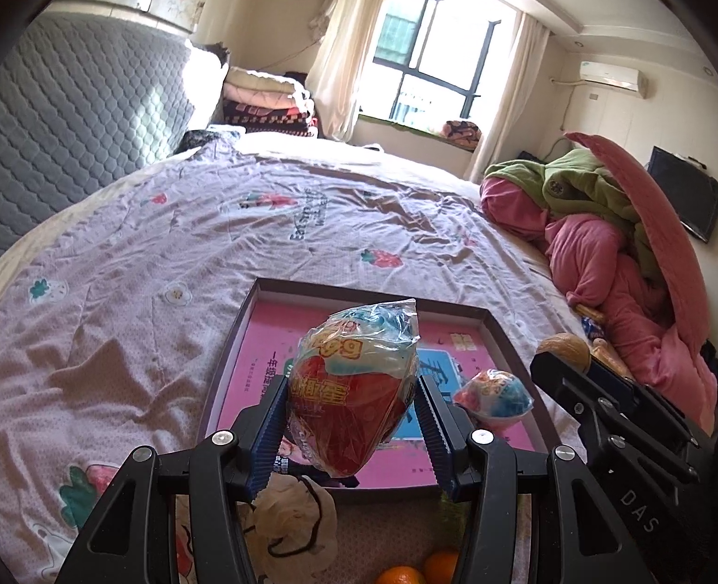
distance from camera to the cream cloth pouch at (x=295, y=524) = 95 millimeters
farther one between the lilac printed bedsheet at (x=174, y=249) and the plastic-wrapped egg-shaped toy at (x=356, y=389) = the lilac printed bedsheet
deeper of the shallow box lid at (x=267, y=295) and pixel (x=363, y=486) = the shallow box lid at (x=267, y=295)
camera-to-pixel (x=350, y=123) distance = 2247 millimeters
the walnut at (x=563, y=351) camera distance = 118 millimeters
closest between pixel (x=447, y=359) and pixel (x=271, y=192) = pixel (x=447, y=359)
